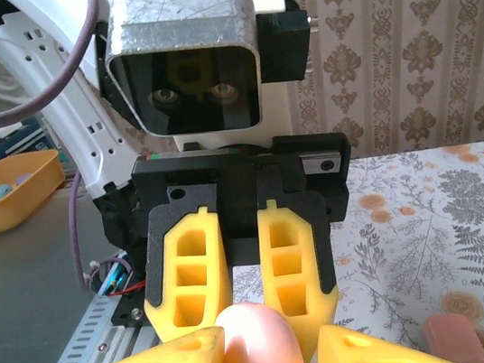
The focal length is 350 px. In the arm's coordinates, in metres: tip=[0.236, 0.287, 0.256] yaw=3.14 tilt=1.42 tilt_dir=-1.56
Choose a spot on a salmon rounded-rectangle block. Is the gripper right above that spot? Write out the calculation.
Salmon rounded-rectangle block: pixel (450, 334)
Where the gripper would land: (273, 342)
Gap right in the image ≈ 0.139 m
Gap up in the image ≈ 0.146 m
Image right, in the arm's axes = (cos(yaw), sin(yaw)) = (cos(3.14), sin(3.14)) = (-1.000, 0.002)
Image up, in the arm's axes = (-sin(yaw), cos(yaw)) = (-0.002, -1.000)
Move = gap right · image right + gap up · image up = 0.139 · (-1.000, 0.002) + 0.146 · (-0.002, -1.000) = (-0.139, -0.146) m
Target = tip + move = (0.236, 0.287) + (-0.139, -0.146) = (0.097, 0.141) m
Length of the move = √((-0.139)² + (-0.146)²) = 0.202 m
Lined up (within 0.02 m)? 0.202 ≥ 0.02, so no
